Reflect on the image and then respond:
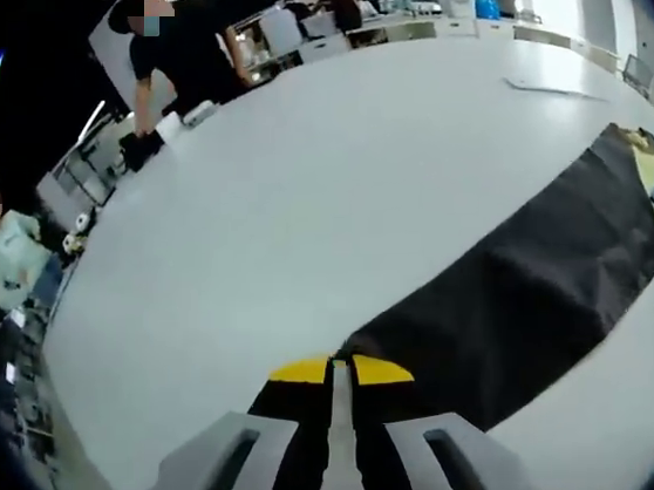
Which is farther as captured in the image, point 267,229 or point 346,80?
point 346,80

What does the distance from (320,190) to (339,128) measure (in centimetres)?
12.7

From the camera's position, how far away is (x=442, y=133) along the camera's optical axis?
234 millimetres

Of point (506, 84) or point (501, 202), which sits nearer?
point (501, 202)

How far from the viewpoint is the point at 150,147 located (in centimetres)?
77.0

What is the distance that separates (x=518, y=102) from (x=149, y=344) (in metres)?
0.57

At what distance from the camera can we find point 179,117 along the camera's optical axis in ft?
2.54

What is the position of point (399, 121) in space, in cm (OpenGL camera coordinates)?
(8.8, 15.6, -27.6)

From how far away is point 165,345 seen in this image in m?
0.21

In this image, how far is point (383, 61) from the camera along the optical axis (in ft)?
1.58

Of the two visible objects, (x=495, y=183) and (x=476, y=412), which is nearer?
(x=476, y=412)

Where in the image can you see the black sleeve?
[526,291]

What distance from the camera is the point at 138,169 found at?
81.1 cm

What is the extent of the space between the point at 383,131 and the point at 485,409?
28.7cm

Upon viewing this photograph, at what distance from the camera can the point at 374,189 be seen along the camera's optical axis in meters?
0.22

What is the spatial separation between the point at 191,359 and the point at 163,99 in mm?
2978

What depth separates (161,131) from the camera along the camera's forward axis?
29.23 inches

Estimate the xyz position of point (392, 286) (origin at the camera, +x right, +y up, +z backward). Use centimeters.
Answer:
(4.3, -2.8, -16.1)
